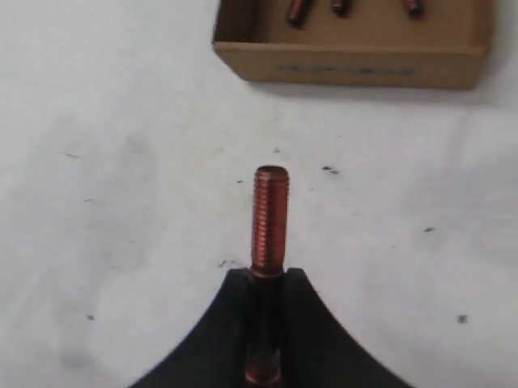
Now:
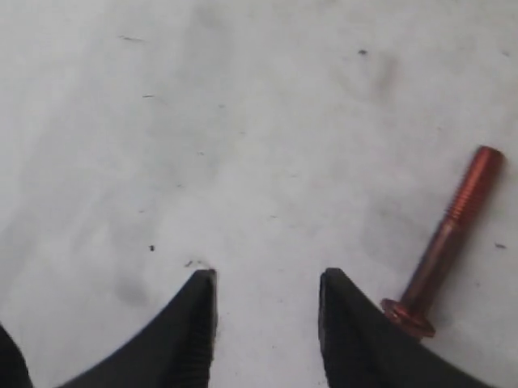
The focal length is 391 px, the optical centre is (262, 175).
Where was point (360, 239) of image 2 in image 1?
hidden
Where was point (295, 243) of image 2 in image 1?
hidden
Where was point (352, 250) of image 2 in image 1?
hidden
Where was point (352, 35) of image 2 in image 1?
[253, 173]
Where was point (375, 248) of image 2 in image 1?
hidden
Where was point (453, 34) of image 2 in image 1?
[303, 180]
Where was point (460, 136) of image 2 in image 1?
[308, 233]
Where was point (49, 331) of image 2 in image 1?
out of view
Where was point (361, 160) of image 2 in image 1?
hidden
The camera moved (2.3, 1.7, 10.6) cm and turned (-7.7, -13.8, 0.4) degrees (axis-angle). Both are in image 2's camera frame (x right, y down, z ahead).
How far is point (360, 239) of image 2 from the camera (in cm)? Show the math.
In image 1: hidden, so can't triangulate
Depth ≈ 14.9 cm
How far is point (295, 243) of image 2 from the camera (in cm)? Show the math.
In image 1: hidden, so can't triangulate
Depth ≈ 16.5 cm
